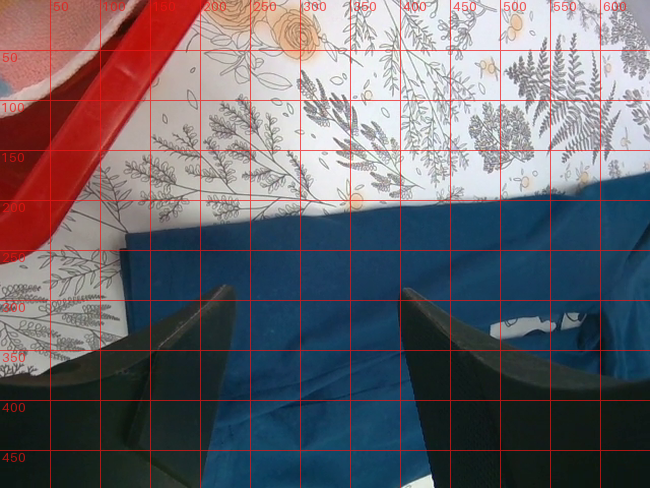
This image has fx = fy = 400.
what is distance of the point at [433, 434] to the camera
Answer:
~10.3 cm.
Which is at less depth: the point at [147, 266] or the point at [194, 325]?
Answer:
The point at [194, 325].
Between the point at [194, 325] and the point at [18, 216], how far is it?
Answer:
~6.8 cm.
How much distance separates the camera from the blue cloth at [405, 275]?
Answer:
~28.1 cm.
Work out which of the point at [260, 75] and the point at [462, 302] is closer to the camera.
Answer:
The point at [260, 75].
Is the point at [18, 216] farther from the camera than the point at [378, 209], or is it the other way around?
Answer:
The point at [378, 209].
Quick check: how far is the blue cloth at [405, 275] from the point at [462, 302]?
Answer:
~5.9 cm.
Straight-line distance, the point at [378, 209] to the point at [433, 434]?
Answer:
~17.8 cm.
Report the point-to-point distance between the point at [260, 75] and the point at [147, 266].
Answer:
~12.0 cm.
